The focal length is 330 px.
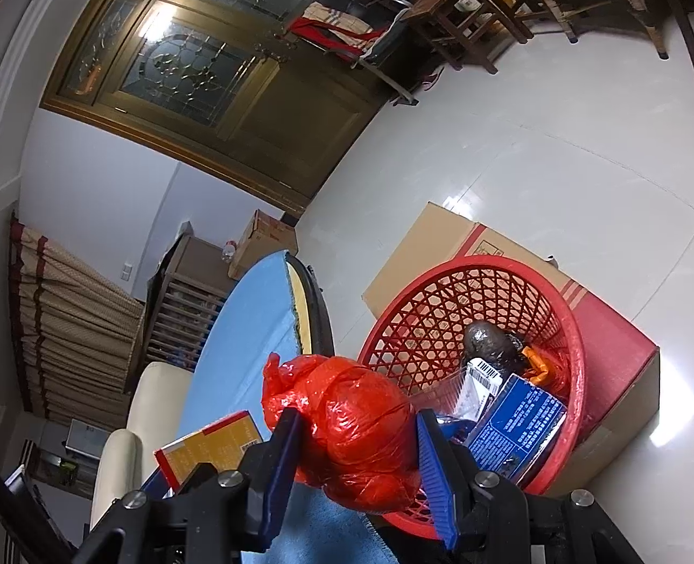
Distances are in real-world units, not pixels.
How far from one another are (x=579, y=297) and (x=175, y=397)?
4.129 ft

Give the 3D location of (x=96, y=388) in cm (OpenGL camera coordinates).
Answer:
(-321.3, -121.2, -316.1)

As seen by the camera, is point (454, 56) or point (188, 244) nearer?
point (454, 56)

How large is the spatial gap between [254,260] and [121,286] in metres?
1.545

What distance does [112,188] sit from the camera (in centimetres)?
223.3

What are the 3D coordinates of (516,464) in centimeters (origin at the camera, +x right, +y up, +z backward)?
(12.4, -12.9, -19.0)

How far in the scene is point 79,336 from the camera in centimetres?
276.1

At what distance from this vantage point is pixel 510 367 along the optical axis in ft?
0.963

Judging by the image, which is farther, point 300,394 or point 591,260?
point 591,260

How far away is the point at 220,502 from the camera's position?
57 mm

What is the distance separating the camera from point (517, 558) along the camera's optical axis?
0.128 ft

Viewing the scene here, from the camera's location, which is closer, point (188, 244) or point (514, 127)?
point (514, 127)

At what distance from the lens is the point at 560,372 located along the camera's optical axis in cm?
24.8

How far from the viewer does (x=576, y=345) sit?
17.1 centimetres

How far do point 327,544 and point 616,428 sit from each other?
1.169 ft

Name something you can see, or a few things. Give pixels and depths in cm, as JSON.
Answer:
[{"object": "flat cardboard box", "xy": [611, 347], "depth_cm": 25.3}, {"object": "blue packet", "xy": [515, 424], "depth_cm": 20.3}, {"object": "crumpled red plastic bag", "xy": [349, 424], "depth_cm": 9.6}, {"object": "white barcoded wrapper", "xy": [479, 380], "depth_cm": 29.0}]

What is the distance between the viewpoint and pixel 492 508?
0.055 m

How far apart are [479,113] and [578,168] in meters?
0.697
